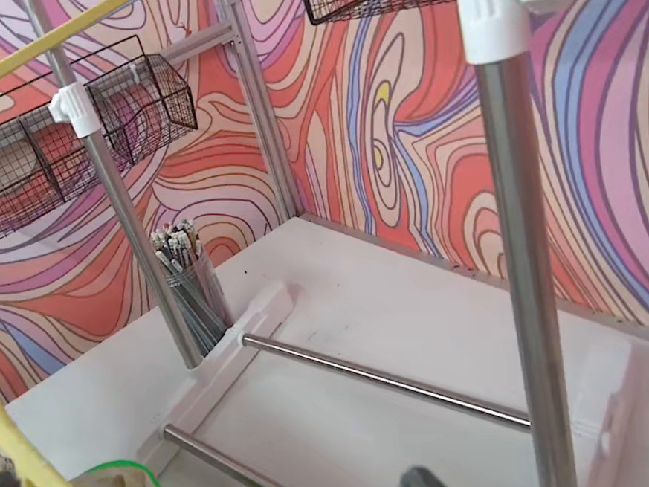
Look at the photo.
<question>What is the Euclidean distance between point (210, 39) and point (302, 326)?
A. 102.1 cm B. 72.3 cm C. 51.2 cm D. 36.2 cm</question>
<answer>C</answer>
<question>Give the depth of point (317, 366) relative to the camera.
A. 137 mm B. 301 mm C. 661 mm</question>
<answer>C</answer>
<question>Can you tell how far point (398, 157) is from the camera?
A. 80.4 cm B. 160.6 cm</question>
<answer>A</answer>
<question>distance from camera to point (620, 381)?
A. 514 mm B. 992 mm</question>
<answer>A</answer>
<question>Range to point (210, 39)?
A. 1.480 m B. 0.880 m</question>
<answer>B</answer>
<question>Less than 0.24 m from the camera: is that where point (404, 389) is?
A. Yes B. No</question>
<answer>B</answer>
